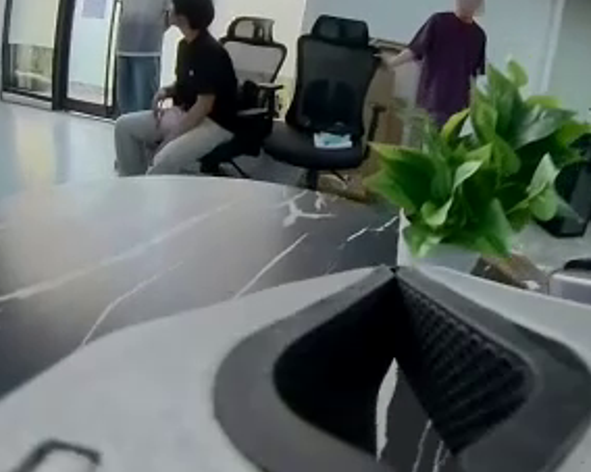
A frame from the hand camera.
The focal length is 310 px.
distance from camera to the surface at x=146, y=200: 53 centimetres.
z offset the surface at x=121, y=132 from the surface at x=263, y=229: 110 centimetres.
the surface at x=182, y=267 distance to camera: 42 centimetres.
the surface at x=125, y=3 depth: 181 centimetres.
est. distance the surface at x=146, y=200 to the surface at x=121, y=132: 135 centimetres.
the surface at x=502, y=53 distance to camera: 203 centimetres.
